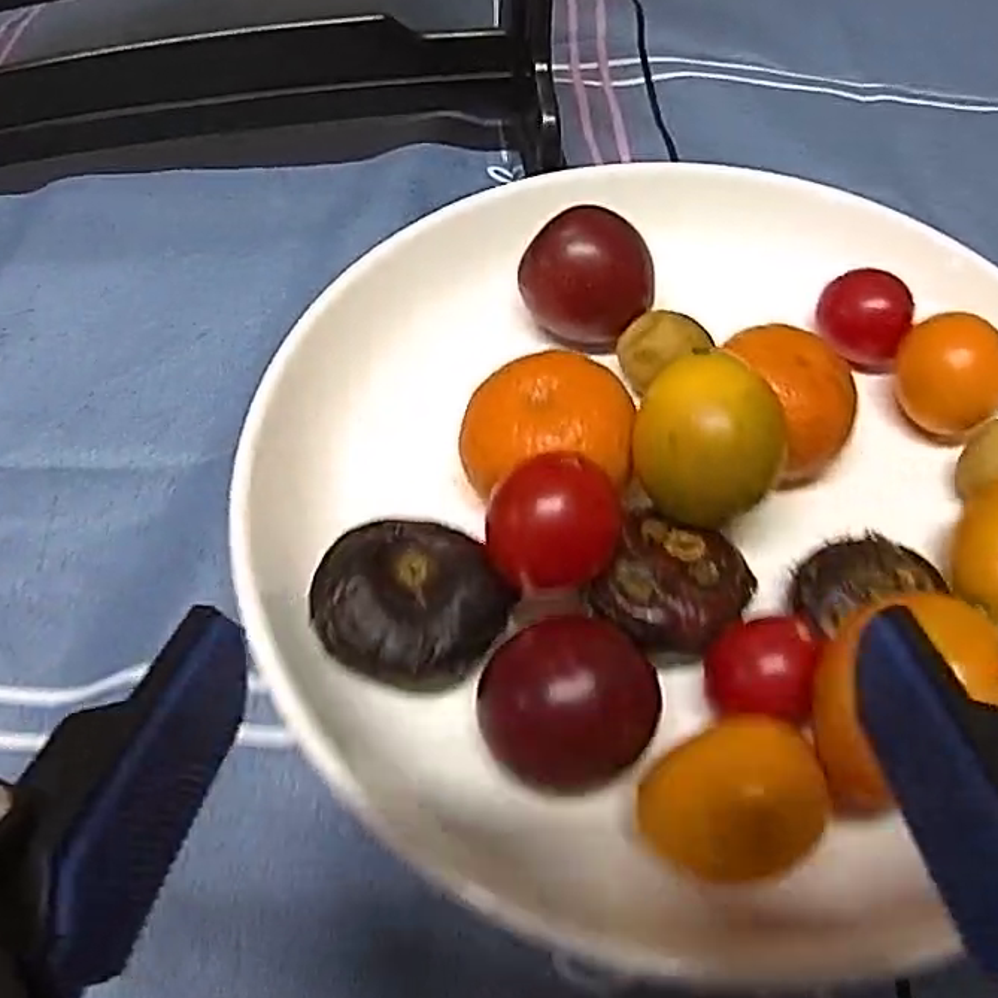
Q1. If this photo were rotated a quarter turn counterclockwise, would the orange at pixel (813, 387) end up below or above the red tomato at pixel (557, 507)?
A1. above

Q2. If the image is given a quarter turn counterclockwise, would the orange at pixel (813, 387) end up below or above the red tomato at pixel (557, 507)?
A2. above

